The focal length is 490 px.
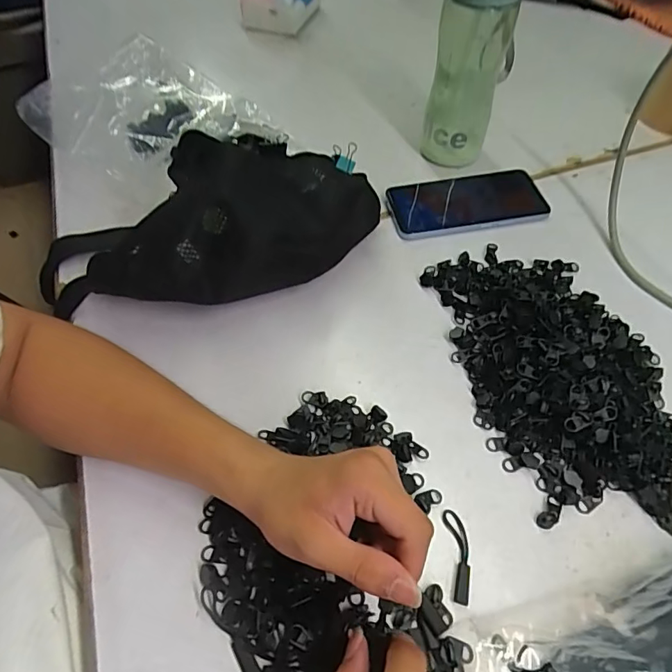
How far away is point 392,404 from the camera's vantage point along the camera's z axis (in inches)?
15.25

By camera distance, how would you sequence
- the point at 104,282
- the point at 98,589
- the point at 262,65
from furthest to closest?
1. the point at 262,65
2. the point at 104,282
3. the point at 98,589

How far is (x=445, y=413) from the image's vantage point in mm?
385

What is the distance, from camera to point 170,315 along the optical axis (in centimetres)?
43.7

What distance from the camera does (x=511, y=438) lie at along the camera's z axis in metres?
0.369

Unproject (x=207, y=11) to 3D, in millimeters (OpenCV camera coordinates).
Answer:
(-224, -568, 852)

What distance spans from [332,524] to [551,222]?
15.84 inches

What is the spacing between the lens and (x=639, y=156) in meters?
0.579

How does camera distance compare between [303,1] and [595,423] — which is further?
[303,1]

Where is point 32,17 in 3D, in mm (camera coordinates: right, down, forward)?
(-760, -796, 1219)

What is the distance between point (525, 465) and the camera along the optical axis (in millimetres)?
359

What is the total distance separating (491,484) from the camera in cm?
35.6

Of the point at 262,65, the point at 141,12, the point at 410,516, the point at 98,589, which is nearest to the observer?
the point at 410,516

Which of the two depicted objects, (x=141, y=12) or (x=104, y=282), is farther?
(x=141, y=12)

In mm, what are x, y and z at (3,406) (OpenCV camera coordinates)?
(-226, 48, 332)

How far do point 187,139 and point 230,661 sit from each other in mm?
378

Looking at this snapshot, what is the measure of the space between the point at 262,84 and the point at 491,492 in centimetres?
66.5

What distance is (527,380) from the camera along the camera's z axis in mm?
384

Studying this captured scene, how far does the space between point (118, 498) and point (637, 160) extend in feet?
2.117

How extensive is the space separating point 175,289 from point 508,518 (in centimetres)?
30.5

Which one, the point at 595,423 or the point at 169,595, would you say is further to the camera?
the point at 595,423

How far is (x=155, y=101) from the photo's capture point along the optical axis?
2.007 ft

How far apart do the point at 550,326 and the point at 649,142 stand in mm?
356
